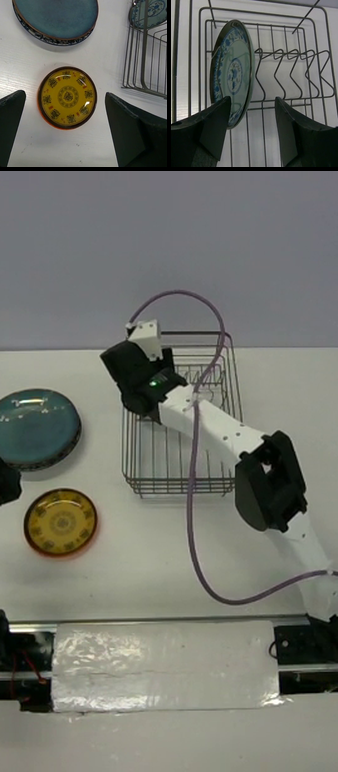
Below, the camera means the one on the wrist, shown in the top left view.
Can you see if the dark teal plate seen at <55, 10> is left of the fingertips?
Yes
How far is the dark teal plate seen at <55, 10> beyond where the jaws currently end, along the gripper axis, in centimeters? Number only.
27.5
